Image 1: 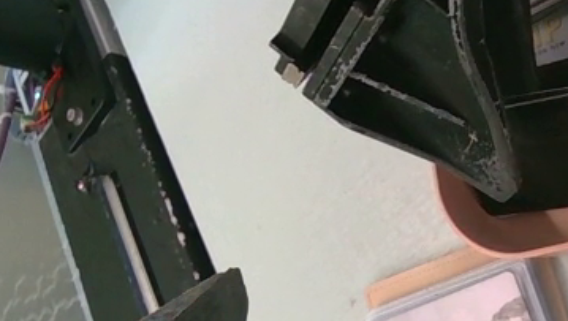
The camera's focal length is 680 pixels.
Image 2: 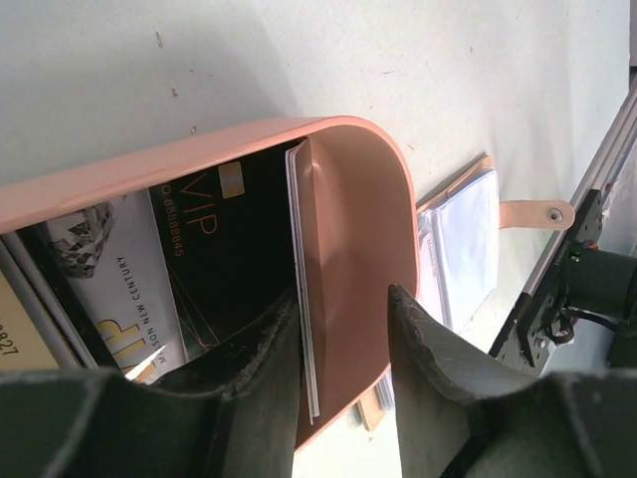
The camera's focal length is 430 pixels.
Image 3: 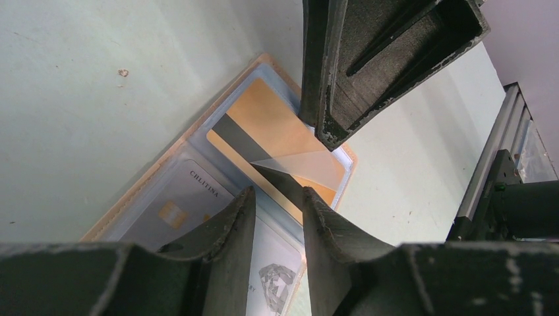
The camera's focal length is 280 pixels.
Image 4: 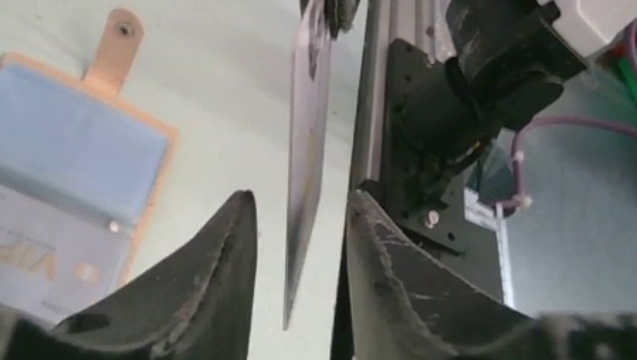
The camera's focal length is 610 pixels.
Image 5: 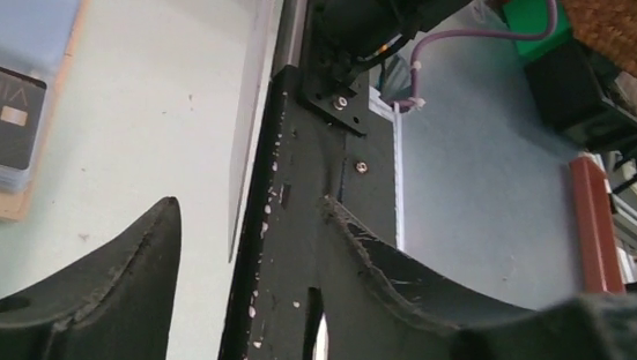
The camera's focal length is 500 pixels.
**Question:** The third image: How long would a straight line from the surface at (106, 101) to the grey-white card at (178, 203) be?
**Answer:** My estimate is 6 cm.

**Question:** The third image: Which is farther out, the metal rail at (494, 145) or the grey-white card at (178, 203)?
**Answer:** The metal rail is deeper.

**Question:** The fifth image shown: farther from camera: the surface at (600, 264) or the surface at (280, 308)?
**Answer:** The surface at (600, 264), by depth.

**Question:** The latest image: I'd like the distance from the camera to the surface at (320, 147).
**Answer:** It's about 38 cm away.

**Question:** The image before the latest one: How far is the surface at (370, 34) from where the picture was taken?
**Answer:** The camera is 53 cm from the surface at (370, 34).

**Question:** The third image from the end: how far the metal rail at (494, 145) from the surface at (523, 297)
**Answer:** 45 cm

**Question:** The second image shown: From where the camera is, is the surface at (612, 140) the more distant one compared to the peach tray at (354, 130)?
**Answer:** yes

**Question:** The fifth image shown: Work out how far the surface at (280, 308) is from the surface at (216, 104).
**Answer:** approx 14 cm

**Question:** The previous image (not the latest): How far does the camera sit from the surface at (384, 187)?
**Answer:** Maybe 42 cm.

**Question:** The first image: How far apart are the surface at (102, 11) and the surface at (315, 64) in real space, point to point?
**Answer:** My estimate is 40 cm.

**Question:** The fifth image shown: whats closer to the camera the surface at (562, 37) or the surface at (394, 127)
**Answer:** Looks like the surface at (394, 127).

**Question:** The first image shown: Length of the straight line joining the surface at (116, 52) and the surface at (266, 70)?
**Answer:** roughly 17 cm

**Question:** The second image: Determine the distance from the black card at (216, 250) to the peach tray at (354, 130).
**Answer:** ~6 cm

